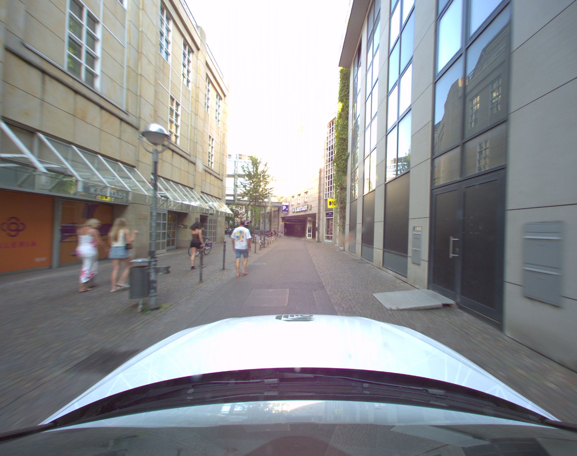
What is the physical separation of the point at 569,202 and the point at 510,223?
736mm

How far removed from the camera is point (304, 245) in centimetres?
2044

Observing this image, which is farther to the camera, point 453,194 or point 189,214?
point 189,214

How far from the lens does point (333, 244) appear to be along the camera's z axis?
2168 centimetres

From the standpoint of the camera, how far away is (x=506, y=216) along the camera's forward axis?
3260 millimetres

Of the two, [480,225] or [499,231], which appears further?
[480,225]

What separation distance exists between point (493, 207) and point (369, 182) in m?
6.94

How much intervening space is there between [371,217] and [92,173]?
9966mm

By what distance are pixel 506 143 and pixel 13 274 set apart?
11.5m

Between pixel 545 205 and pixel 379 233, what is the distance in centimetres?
598

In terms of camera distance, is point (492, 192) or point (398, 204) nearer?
point (492, 192)

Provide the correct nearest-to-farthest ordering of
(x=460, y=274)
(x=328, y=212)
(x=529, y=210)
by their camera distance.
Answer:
(x=529, y=210), (x=460, y=274), (x=328, y=212)

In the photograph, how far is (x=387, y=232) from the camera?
25.7 feet

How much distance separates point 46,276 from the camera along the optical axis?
6.47 metres

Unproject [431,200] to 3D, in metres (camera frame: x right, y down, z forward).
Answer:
(3.29, -0.63, 5.30)

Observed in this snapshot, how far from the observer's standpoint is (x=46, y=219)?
7.28 m

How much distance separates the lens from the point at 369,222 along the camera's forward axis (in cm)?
1010

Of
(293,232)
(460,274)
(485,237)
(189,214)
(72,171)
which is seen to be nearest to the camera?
(485,237)

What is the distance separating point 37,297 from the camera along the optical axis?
491 centimetres

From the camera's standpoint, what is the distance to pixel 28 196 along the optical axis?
22.3 feet

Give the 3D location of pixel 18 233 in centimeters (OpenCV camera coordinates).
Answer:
(-757, 15, 656)

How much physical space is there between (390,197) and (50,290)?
9543mm

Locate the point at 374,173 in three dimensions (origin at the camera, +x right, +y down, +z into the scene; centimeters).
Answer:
(362, -228, 971)
